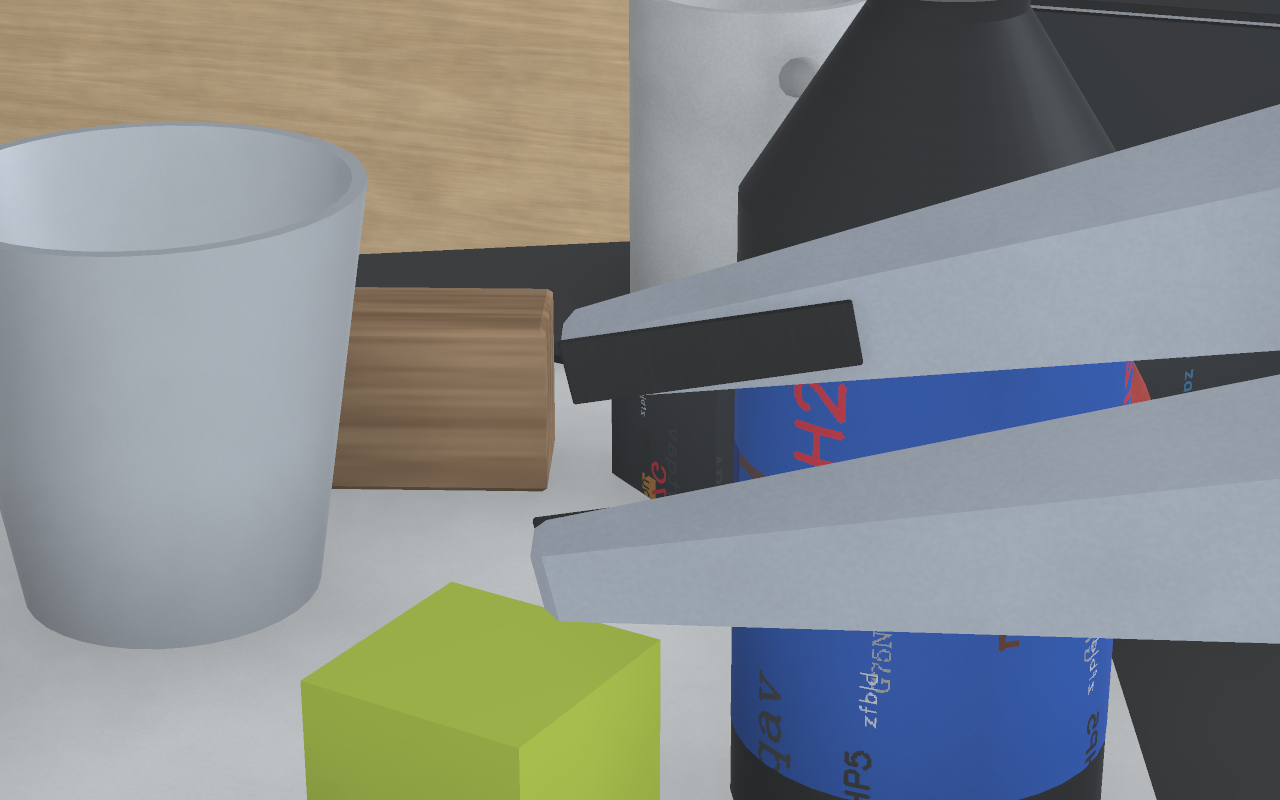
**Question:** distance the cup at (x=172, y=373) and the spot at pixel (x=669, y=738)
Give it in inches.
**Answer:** 4.5 inches

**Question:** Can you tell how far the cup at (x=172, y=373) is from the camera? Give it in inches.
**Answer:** 19.6 inches

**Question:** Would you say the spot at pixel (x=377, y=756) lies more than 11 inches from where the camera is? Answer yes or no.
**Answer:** yes

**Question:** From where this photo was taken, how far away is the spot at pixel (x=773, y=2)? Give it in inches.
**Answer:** 28.3 inches

